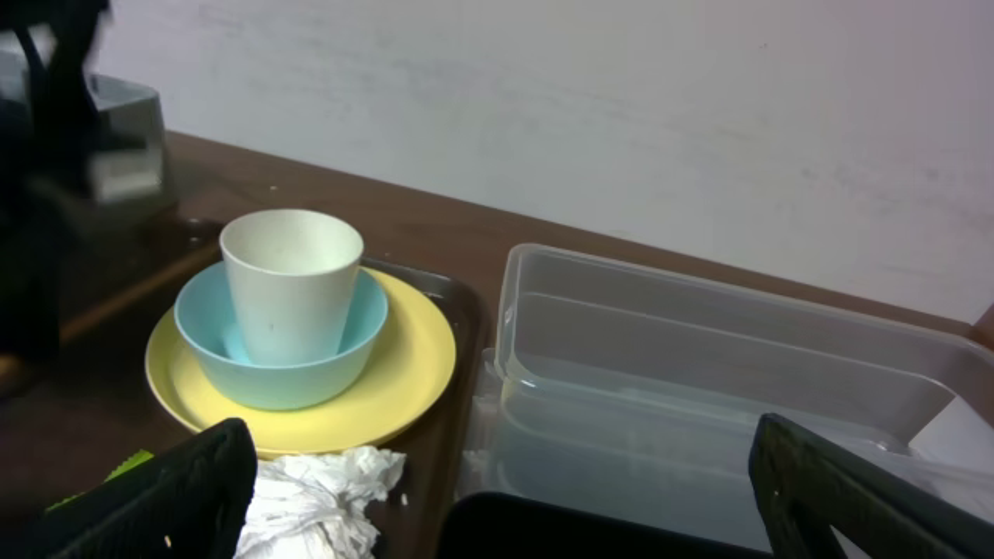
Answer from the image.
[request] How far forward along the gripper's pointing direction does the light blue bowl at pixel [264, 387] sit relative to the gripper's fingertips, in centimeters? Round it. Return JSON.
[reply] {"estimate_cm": 15}
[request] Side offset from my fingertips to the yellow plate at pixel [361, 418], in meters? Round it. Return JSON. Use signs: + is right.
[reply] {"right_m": -0.08}
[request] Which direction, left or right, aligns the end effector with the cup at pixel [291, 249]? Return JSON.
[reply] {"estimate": "left"}
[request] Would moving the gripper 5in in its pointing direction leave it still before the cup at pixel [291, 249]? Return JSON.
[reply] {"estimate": true}
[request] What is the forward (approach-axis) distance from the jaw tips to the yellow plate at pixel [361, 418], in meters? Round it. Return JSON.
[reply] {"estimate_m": 0.16}
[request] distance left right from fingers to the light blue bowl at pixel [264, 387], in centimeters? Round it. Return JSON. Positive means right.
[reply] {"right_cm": -13}
